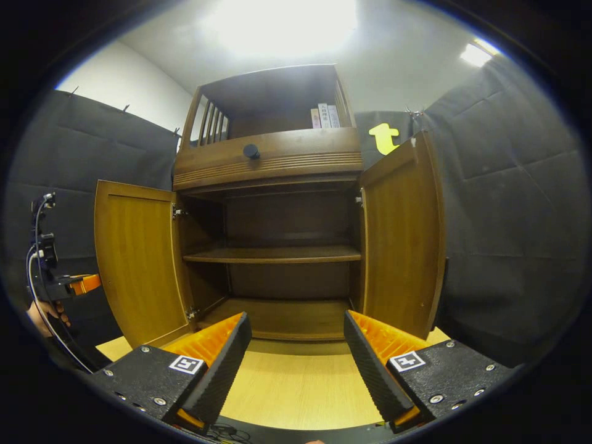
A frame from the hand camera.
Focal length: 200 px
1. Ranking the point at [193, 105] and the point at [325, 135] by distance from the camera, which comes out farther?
I think the point at [193, 105].
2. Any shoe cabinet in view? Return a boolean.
True
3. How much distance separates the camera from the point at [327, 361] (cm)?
Around 45.9 centimetres.
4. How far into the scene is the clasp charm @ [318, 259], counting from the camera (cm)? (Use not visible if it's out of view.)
not visible
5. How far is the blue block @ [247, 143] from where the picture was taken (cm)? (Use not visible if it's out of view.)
not visible
